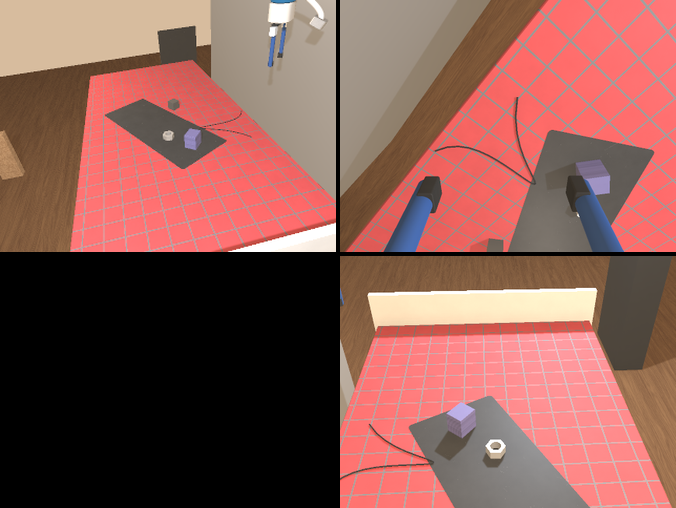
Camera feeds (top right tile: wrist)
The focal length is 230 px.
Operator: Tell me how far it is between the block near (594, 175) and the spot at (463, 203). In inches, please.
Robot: My estimate is 12.0 in.
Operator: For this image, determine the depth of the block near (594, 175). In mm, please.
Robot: 443 mm, roughly.
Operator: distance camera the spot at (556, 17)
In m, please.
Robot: Around 0.366 m.
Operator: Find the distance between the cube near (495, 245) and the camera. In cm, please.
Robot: 58.1 cm from the camera.
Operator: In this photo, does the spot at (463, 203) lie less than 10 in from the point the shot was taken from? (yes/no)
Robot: no
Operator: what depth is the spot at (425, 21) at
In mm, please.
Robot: It's about 419 mm away.
